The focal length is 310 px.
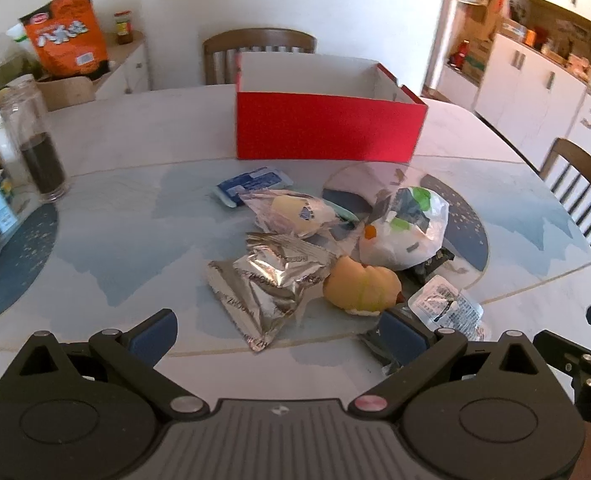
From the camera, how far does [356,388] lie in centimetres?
24.5

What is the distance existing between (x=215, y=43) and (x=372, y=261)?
1053mm

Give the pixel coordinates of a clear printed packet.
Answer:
[446, 305]

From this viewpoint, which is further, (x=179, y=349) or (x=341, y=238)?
(x=341, y=238)

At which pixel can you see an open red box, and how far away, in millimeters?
(329, 130), 421 millimeters

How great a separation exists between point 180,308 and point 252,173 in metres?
0.203

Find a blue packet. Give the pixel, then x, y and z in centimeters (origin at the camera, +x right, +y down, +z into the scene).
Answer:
(253,182), at (-5.3, -7.3, 39.0)

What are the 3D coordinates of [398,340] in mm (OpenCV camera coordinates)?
(41, 39, 115)

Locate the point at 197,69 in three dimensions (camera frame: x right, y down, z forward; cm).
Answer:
(-40.2, -71.7, 113.3)

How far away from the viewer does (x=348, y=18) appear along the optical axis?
42.28 inches

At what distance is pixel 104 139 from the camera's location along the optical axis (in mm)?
465

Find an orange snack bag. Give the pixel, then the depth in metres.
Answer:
(65,37), 0.464 metres

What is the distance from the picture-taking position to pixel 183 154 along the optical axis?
1.459ft

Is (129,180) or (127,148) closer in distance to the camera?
(129,180)

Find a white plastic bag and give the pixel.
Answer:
(408, 226)

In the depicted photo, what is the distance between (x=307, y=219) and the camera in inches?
12.08

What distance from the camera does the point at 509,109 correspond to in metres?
1.962

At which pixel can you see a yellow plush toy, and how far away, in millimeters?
(362, 285), 266 millimeters

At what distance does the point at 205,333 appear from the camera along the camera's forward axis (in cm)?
26.6

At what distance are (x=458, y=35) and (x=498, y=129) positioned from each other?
1.140 metres

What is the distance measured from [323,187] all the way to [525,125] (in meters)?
2.399

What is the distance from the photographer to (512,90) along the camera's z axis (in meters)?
1.854

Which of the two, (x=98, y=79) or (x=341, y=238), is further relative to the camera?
(x=98, y=79)
